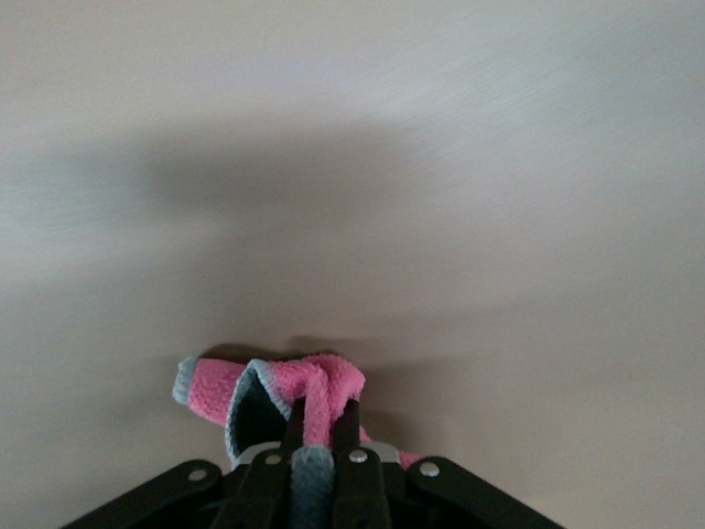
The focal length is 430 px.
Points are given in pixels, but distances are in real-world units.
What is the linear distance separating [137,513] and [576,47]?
0.593ft

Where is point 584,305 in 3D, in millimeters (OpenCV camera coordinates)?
(88, 15, 162)

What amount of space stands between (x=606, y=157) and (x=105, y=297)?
191 mm

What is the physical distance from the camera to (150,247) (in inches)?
6.21

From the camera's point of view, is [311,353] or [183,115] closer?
[183,115]

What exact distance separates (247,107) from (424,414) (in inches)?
5.37

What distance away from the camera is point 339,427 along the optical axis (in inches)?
5.43

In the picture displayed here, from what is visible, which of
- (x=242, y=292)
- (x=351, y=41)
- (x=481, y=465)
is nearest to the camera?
(x=351, y=41)

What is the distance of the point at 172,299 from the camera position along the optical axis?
163 mm

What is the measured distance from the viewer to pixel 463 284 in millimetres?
160

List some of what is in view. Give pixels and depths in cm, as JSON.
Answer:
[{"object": "bunched pink cloth", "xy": [288, 399], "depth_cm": 14.8}, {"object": "bare brown table", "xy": [442, 197], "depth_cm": 15.2}]

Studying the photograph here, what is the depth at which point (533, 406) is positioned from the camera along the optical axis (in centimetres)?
17.4

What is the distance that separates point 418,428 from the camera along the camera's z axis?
178mm

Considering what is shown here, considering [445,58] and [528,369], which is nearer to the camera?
[445,58]

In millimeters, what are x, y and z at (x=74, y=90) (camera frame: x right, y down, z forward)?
(-95, -59, 143)

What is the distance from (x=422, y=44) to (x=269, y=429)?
0.471 feet

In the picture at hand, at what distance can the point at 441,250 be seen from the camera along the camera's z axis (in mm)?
157

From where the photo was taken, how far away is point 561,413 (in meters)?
0.17
